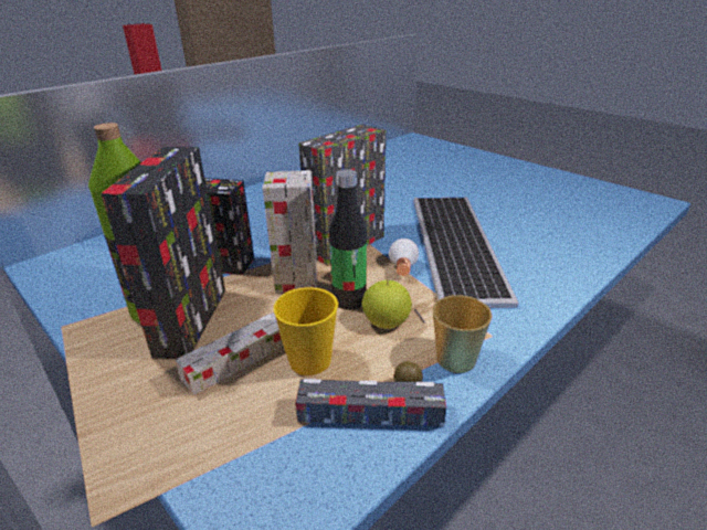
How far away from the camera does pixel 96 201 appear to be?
695 millimetres

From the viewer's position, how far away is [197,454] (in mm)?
583

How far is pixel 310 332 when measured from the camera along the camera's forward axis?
638 mm

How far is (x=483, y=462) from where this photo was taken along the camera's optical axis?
1394mm

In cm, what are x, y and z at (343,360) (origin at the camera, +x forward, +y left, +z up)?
(71.7, 1.5, -14.0)

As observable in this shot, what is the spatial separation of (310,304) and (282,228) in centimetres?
15.9

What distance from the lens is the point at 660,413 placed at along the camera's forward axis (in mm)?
1532

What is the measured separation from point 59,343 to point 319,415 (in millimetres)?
446

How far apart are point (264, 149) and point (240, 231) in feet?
1.53

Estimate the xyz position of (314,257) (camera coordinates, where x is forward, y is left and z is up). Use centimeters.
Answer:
(83.5, 6.7, 1.2)

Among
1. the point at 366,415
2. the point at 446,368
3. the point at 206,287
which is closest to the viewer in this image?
the point at 366,415

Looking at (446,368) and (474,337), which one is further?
(446,368)

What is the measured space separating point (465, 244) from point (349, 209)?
32.9 cm

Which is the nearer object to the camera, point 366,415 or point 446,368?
point 366,415

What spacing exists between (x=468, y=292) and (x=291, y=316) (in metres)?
0.32

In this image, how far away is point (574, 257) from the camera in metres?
0.95

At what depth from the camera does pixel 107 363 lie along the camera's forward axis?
0.72 meters

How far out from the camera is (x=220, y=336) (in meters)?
0.77

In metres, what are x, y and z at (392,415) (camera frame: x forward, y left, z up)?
(0.605, -0.049, -0.187)

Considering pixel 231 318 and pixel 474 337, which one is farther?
pixel 231 318

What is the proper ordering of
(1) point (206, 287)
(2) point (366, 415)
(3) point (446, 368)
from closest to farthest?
(2) point (366, 415)
(3) point (446, 368)
(1) point (206, 287)

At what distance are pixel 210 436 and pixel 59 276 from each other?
0.54 m

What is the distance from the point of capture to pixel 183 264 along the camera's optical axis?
69.8cm
